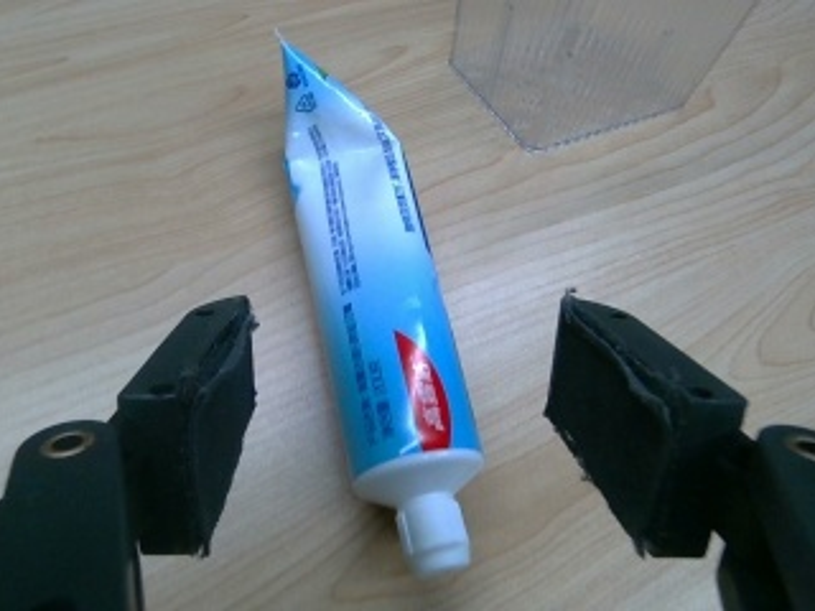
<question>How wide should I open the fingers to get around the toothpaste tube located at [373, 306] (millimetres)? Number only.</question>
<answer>40</answer>
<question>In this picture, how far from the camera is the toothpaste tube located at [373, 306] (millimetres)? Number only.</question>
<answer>168</answer>
